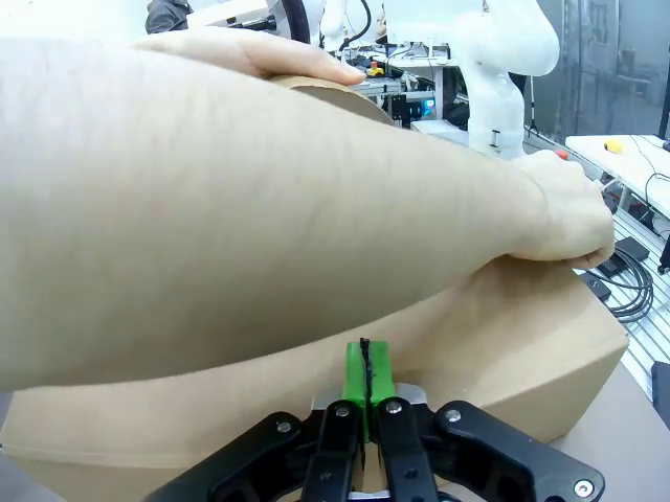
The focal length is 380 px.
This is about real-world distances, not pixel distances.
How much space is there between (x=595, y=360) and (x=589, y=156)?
910 millimetres

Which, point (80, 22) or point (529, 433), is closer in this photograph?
point (529, 433)

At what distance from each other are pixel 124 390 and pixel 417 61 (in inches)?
95.21

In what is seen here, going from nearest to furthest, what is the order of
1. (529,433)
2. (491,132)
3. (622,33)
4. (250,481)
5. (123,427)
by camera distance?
(250,481) → (123,427) → (529,433) → (491,132) → (622,33)

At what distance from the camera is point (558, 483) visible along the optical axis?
0.063m

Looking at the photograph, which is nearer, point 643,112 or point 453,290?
point 453,290

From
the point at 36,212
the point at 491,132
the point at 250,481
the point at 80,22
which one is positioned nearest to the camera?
the point at 36,212

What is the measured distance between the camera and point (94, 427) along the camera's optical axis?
0.488ft

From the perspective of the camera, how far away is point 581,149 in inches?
33.32

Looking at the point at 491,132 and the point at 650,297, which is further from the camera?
the point at 491,132

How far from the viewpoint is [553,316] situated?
0.604ft

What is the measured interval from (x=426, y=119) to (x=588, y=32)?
1874 millimetres

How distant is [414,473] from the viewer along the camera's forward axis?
0.246 ft

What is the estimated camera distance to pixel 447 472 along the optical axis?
0.096m

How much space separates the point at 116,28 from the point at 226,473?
4090mm

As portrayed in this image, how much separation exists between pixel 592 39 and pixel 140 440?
144.58 inches

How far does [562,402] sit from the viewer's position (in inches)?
6.86

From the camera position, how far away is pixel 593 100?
258.1cm

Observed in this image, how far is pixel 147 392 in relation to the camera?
167 mm

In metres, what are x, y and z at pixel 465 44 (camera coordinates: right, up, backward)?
(0.248, 0.393, -0.602)

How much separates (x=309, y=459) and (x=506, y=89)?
27.61 inches

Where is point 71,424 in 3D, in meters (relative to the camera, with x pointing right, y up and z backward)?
(-0.135, -0.088, -0.149)

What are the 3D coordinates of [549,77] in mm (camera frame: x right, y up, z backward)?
(2110, 1725, -2987)
